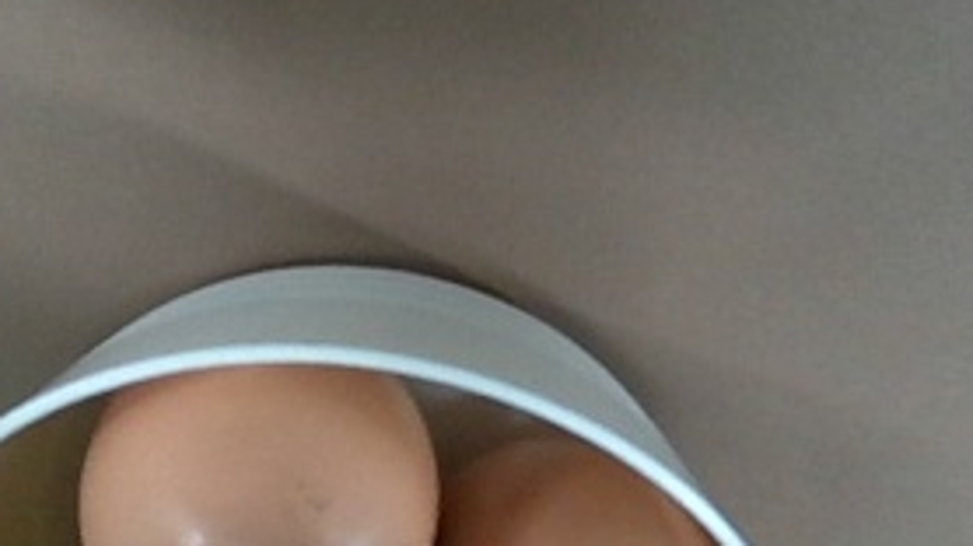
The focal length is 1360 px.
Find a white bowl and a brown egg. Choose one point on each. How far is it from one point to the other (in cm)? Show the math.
White bowl: at (491, 369), depth: about 14.5 cm
Brown egg: at (257, 498), depth: about 14.2 cm
Difference across the image: about 2.8 cm
Depth difference = 14.5 - 14.2 = 0.3 cm
Total distance = sqrt(difference across the image^2 + depth difference^2) = sqrt(2.8^2 + 0.3^2) = 2.8 cm
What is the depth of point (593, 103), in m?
0.167
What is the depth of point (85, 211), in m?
0.181
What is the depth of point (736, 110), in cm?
16.6
